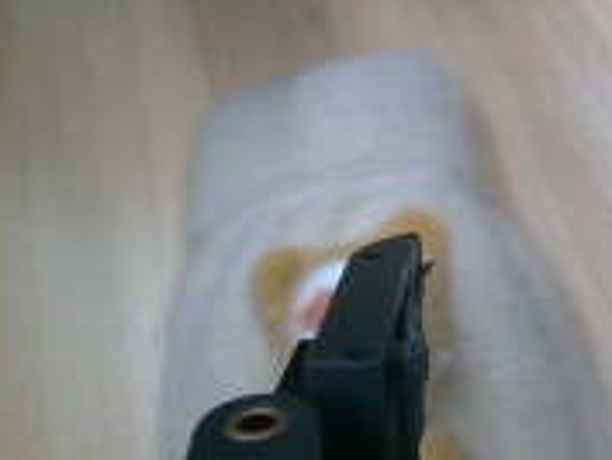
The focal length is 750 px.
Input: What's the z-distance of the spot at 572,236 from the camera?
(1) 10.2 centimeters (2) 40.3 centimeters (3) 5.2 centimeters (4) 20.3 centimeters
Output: (4) 20.3 centimeters
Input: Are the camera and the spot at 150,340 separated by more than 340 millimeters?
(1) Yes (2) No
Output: (2) No
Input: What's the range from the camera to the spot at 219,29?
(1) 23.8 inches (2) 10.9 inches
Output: (2) 10.9 inches
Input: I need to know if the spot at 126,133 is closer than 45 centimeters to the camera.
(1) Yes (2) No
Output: (1) Yes
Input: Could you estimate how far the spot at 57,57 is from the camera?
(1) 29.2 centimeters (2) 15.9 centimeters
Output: (1) 29.2 centimeters
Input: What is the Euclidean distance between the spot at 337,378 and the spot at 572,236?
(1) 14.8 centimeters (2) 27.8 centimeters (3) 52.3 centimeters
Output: (1) 14.8 centimeters
